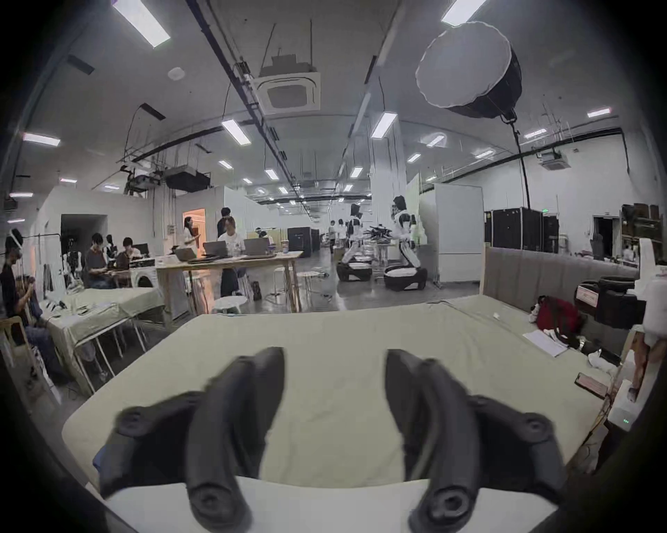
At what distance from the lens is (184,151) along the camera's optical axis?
17.105 feet

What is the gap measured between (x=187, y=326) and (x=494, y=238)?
5.34 metres

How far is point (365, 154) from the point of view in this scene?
22.542ft

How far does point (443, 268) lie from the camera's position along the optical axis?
3.07 m

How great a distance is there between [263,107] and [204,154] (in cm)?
610.3

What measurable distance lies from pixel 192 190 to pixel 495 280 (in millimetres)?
8308

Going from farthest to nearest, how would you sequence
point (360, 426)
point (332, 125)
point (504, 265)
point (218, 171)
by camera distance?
1. point (218, 171)
2. point (332, 125)
3. point (504, 265)
4. point (360, 426)

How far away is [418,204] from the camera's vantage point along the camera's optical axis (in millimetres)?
3634

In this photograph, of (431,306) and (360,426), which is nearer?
(360,426)

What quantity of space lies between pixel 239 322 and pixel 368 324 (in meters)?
0.70

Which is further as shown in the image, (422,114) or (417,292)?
(422,114)

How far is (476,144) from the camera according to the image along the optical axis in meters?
5.87

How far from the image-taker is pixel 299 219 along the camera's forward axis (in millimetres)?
8450

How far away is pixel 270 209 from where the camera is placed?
27.110 ft

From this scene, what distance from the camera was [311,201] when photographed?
8473mm

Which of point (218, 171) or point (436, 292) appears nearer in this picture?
point (436, 292)

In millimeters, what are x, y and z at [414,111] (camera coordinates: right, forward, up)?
(2639, 4810, 5088)

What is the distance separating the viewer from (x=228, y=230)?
8.351ft

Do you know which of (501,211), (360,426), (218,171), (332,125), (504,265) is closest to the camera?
(360,426)

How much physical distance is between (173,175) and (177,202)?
1.71 meters

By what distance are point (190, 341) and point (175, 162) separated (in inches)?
313.02

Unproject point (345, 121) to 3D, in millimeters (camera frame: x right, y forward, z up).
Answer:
(387, 5626, 5026)

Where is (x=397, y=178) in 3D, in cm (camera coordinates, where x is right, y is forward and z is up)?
(199.6, 564.0, 280.0)
